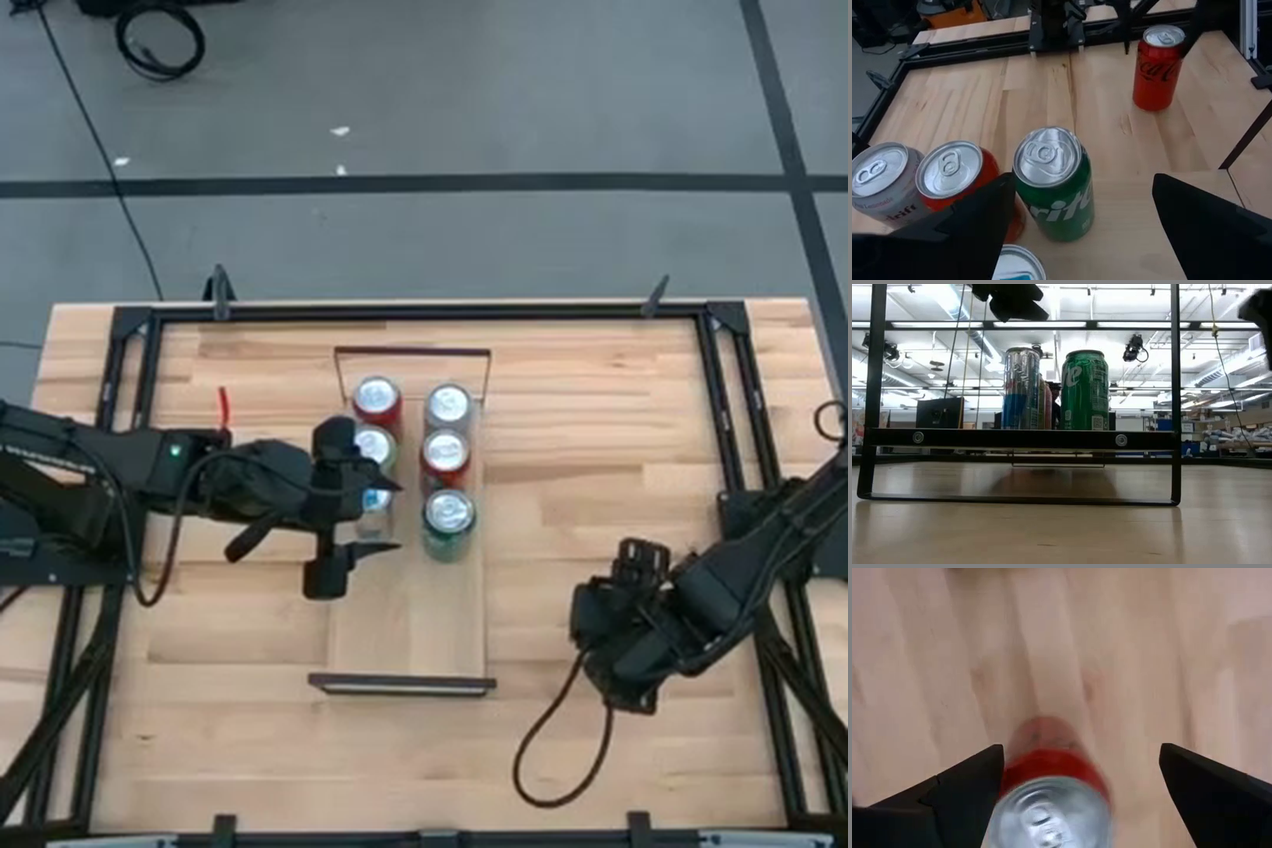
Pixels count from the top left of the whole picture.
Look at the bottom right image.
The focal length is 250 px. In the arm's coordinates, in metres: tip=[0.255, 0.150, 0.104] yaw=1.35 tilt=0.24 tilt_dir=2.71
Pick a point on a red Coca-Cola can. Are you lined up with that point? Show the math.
Red Coca-Cola can: pixel (1048, 794)
Where the gripper would land: (1066, 714)
Offset right in the image ≈ -0.016 m
Offset up in the image ≈ -0.019 m
Image right, in the arm's axes = (cos(yaw), sin(yaw)) = (cos(1.35), sin(1.35)) = (0.219, 0.976)
Image up, in the arm's axes = (-sin(yaw), cos(yaw)) = (-0.976, 0.219)
Move = offset right * image right + offset up * image up = -0.016 * (0.219, 0.976) + (-0.019) * (-0.976, 0.219) = (0.015, -0.020) m
Target = tip + move = (0.255, 0.150) + (0.015, -0.020) = (0.270, 0.130) m
Distance to move = sqrt(0.015^2 + (-0.020)^2) = 0.025 m
Lined up (within 0.02 m)? 0.025 >= 0.02, so no
